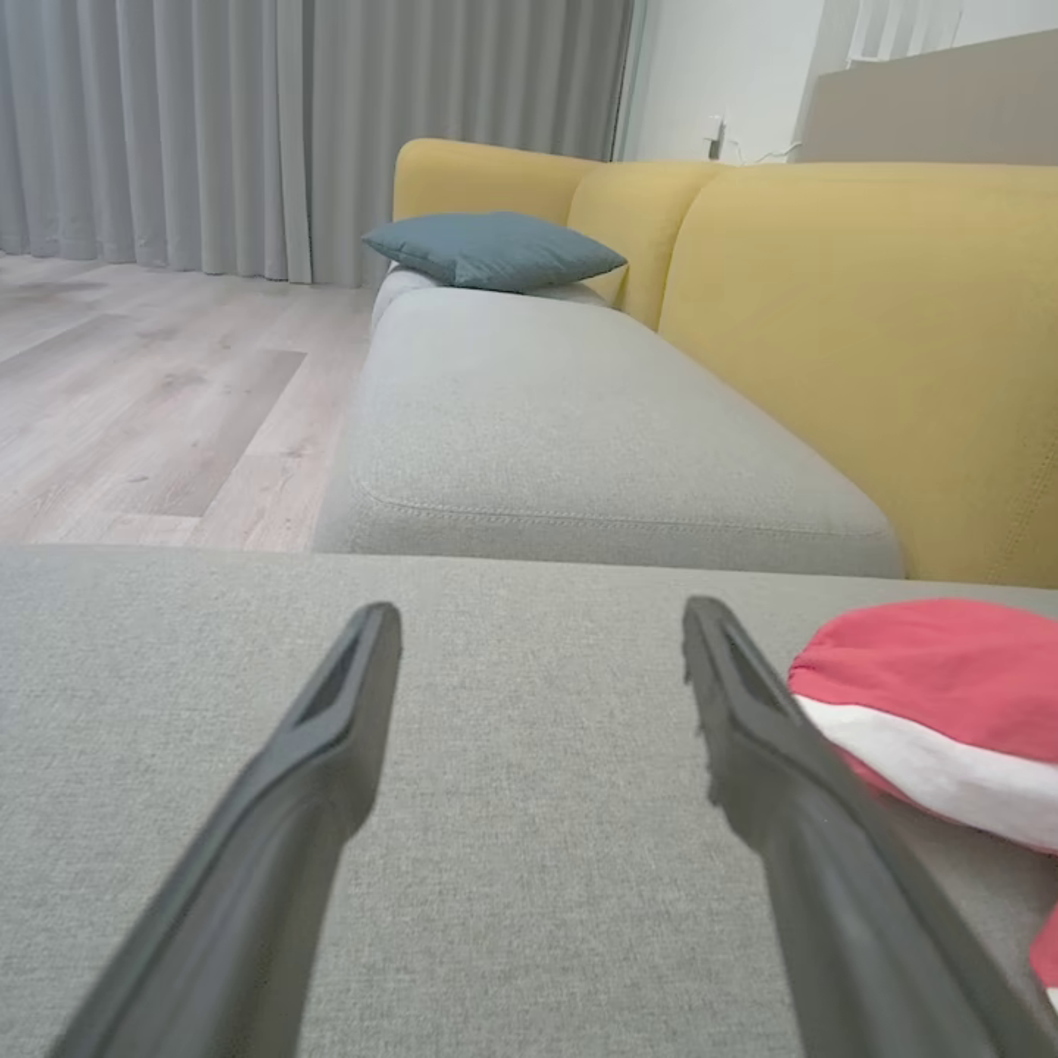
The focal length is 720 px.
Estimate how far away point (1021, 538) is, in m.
0.643
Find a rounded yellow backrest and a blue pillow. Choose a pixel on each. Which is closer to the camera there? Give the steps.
Rounded yellow backrest: pixel (1048, 343), depth ≈ 59.7 cm
Blue pillow: pixel (487, 252), depth ≈ 158.2 cm
Compare the depths: 59.7 < 158.2
Closer: rounded yellow backrest
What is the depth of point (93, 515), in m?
1.178
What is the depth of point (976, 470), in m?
0.668
